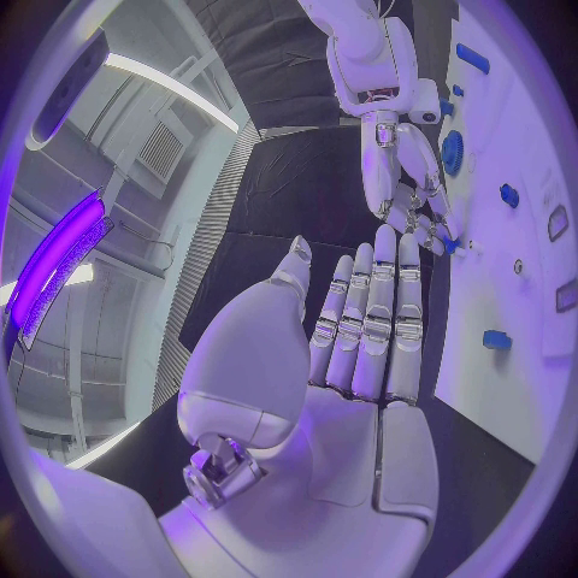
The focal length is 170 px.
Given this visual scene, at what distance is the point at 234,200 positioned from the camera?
1.25 m

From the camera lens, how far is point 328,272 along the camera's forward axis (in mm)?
771

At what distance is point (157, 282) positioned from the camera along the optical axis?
4.769 ft

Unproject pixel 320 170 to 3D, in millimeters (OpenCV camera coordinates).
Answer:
(176, -593, 892)

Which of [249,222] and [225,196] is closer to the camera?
[249,222]

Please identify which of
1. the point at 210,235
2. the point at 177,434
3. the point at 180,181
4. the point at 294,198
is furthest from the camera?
the point at 180,181

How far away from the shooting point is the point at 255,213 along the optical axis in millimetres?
1054

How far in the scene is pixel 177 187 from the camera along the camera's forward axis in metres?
1.65

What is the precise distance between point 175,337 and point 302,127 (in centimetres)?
177.7

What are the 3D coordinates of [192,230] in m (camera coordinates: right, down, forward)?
(-0.992, -0.476, 1.395)

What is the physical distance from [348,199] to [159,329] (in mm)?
1851

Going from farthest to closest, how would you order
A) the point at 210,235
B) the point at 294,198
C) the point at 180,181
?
the point at 180,181, the point at 210,235, the point at 294,198

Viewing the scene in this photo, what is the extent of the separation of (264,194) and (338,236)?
59.9 cm

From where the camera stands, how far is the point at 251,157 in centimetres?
120.6

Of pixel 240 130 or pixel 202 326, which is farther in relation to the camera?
pixel 240 130

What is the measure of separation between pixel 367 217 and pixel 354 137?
1.745 feet

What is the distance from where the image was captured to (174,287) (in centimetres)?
133.4

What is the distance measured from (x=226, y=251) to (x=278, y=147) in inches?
30.01

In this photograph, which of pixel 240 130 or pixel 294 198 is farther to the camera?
pixel 240 130

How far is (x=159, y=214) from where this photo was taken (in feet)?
5.23

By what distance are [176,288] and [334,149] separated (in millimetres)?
1601

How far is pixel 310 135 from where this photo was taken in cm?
99.7

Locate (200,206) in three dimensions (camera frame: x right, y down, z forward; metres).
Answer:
(-0.934, -0.686, 1.424)
